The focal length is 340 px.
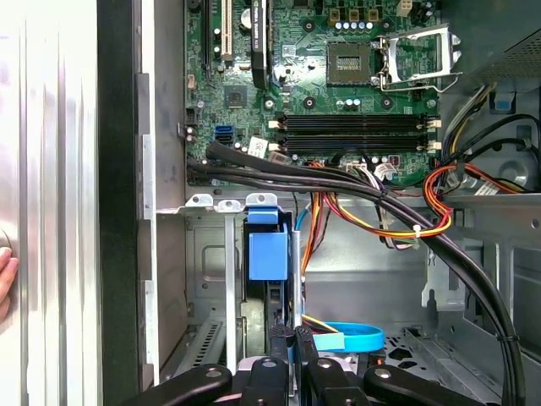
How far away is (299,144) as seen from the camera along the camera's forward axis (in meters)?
0.316

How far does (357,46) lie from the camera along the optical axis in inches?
12.62

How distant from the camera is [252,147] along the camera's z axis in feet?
0.836

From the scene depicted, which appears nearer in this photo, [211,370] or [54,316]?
[211,370]

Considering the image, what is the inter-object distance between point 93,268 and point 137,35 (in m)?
0.256

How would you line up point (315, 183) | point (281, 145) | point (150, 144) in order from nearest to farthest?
1. point (150, 144)
2. point (315, 183)
3. point (281, 145)

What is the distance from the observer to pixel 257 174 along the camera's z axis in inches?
9.96

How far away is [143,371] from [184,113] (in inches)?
8.98

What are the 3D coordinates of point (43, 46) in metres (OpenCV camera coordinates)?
(-0.234, -0.165, 0.341)

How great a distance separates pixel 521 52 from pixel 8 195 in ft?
1.562

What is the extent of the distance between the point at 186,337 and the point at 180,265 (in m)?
0.064

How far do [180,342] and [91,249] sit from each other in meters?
0.143

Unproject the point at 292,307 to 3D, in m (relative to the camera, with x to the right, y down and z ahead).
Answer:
(0.013, 0.059, 0.197)

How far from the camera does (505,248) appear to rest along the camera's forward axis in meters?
0.230

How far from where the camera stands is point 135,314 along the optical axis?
0.168 m

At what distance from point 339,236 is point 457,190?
0.116m

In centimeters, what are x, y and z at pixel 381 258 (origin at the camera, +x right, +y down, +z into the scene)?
(11.4, 5.3, 34.1)

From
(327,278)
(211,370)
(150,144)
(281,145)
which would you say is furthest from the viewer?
(327,278)

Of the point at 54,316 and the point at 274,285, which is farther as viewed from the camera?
the point at 54,316

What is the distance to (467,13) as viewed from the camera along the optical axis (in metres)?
0.284

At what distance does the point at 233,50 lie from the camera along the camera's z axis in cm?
32.0

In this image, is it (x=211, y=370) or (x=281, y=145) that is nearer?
(x=211, y=370)

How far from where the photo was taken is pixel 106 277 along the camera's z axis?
0.168 metres
